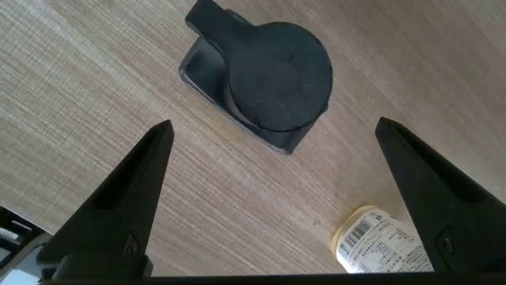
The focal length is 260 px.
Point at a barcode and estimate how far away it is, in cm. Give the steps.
Position in the image: (360, 229)
Edges: (348, 244), (368, 221)
Apparent size = sqrt((368 - 348)**2 + (244 - 221)**2) = 30 px
True size ~ 2.6 cm
Depth = focal length * true size / apparent size = 260 * 2.6 / 30 = 22.5 cm
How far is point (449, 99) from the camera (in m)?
0.235
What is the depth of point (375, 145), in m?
0.228
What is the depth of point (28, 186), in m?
0.186
